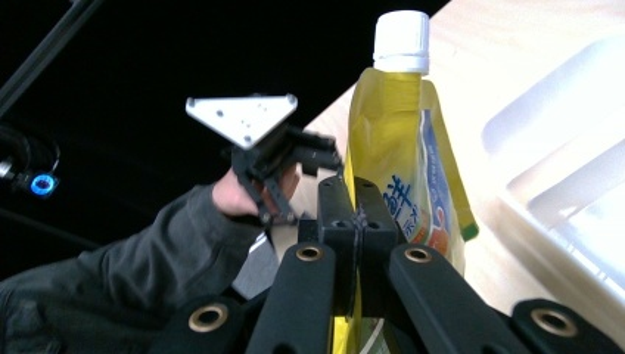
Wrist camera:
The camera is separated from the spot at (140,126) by 1063 mm.
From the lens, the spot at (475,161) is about 347 mm away.
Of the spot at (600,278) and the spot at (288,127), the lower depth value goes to the spot at (600,278).
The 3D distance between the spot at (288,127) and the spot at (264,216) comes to 95 mm.
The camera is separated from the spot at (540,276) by 261 mm.
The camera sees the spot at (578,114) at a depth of 263 mm.
